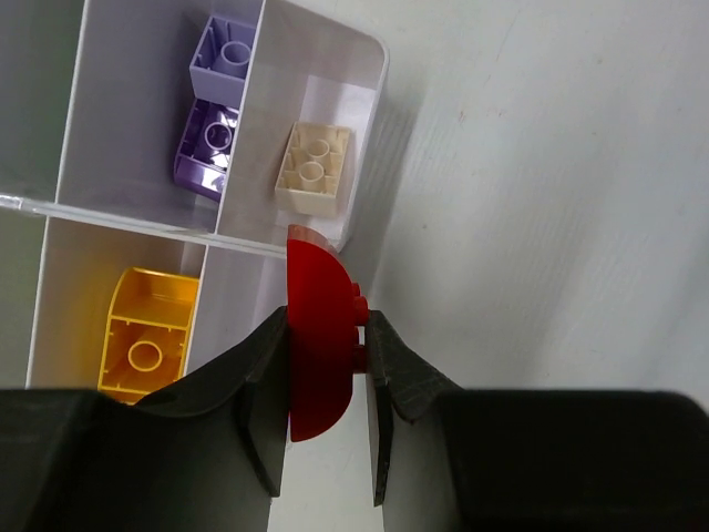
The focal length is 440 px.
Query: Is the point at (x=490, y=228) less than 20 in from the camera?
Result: yes
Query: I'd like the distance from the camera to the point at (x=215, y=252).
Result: about 6.8 in
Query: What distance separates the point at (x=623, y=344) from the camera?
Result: about 9.8 in
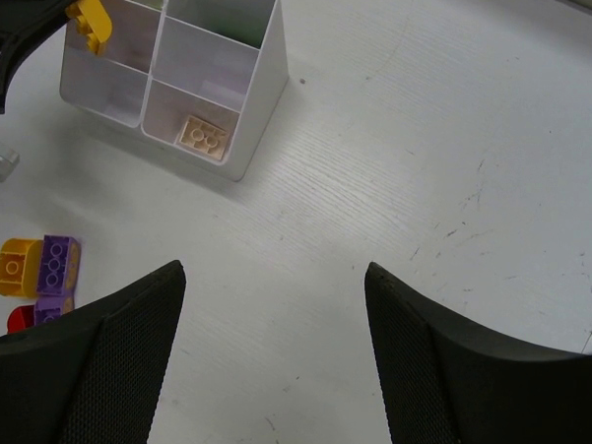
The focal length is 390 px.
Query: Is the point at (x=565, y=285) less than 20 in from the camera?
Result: yes
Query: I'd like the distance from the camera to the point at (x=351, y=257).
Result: about 16.2 in
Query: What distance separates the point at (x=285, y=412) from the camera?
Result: about 15.5 in
